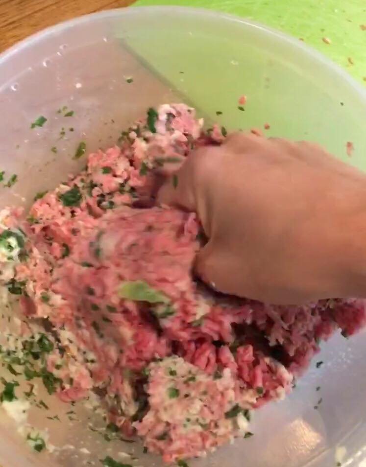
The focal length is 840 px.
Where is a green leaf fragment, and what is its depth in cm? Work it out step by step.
Pixel: (140, 292)
Edges: (118, 287), (168, 299)
Apparent size = sqrt((168 - 118)**2 + (299 - 287)**2) = 51 px
Actual size ~ 2.7 cm
Depth = focal length * actual size / apparent size = 840 * 2.7 / 51 = 44.5 cm
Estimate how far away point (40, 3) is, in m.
0.549
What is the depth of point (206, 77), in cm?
53.5
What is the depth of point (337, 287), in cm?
35.3
